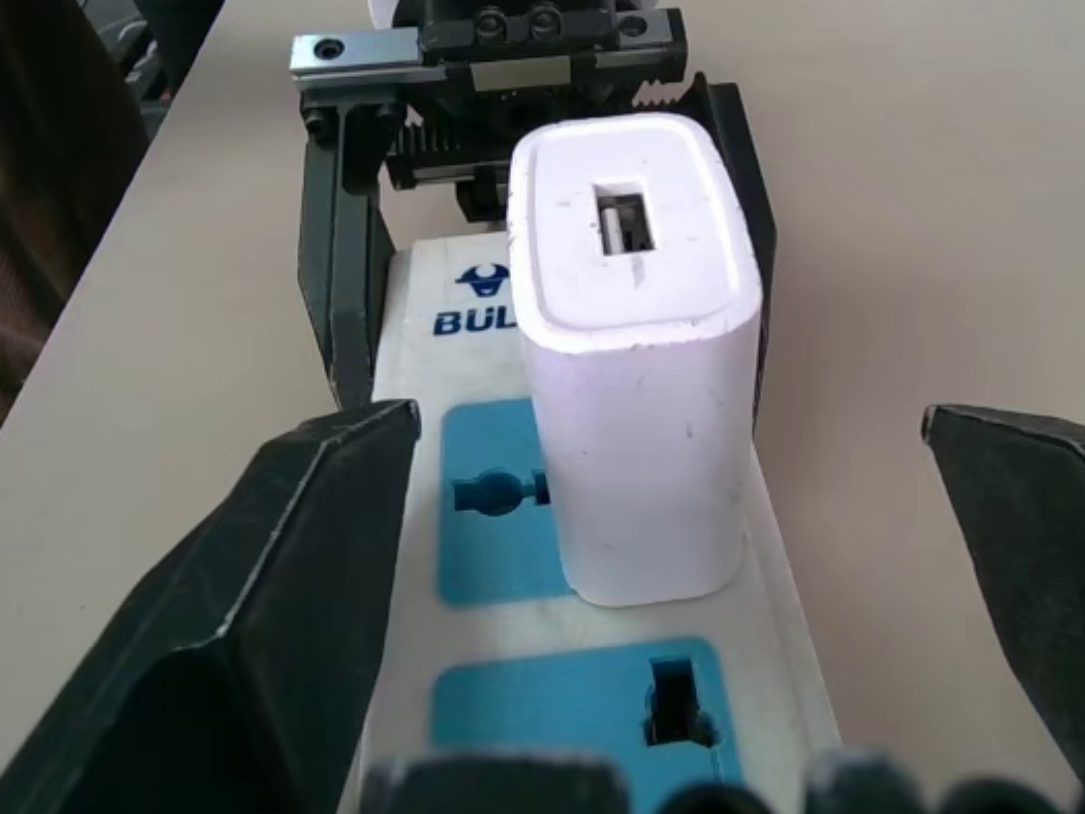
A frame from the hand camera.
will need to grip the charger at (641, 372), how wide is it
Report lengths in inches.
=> I'd estimate 1.0 inches.
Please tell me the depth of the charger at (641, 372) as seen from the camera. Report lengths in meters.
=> It's 0.086 meters away.
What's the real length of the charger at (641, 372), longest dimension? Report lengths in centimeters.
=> 6.5 centimeters.
